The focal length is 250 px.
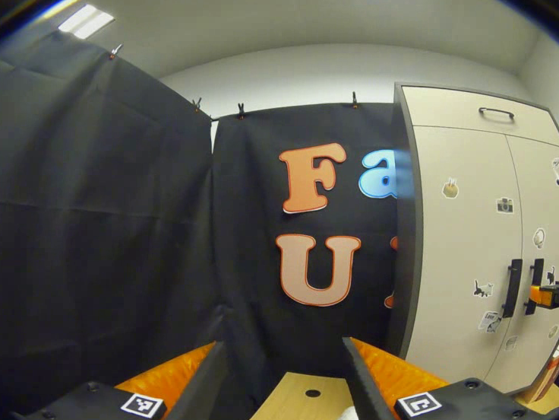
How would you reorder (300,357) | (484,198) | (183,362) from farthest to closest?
(300,357)
(484,198)
(183,362)

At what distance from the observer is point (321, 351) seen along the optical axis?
91.4cm

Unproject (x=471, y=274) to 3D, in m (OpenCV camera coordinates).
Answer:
(0.413, 0.143, 0.385)

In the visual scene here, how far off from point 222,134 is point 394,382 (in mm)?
1277

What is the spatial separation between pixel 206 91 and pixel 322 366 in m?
2.62

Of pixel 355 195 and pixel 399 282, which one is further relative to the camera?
pixel 355 195

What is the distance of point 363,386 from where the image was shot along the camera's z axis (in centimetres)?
7.9

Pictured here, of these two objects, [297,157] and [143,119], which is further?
[297,157]

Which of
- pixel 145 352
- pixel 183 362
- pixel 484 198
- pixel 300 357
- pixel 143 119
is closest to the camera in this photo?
pixel 183 362

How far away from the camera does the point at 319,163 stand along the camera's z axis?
103.3cm

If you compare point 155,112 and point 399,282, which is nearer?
point 399,282

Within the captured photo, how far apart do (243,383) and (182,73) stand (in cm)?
322.1

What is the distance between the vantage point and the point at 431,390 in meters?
0.06

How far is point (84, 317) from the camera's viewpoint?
1.309 feet

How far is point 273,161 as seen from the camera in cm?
110.5

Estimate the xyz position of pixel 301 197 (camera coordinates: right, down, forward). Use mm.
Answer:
(95, -62, 1031)

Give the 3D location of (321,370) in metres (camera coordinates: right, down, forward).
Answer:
(0.200, 0.846, 0.898)

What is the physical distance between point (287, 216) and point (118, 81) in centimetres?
90.2

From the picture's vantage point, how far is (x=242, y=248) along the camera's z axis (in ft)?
3.48

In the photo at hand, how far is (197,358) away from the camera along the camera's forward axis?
4.40 inches

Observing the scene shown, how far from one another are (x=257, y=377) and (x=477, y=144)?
53.60 inches

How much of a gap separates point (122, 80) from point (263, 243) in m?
0.94

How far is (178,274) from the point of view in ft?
2.56
